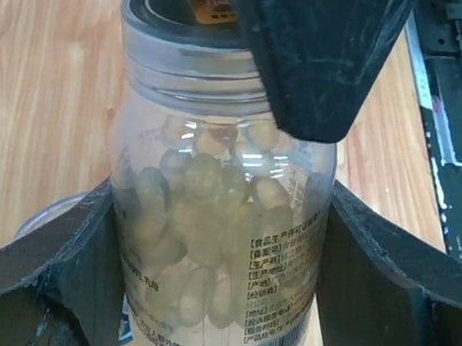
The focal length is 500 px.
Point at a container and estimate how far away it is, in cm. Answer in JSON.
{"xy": [221, 186], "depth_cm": 9.4}
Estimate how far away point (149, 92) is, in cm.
9.4
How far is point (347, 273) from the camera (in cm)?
10.2
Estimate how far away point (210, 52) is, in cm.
8.4
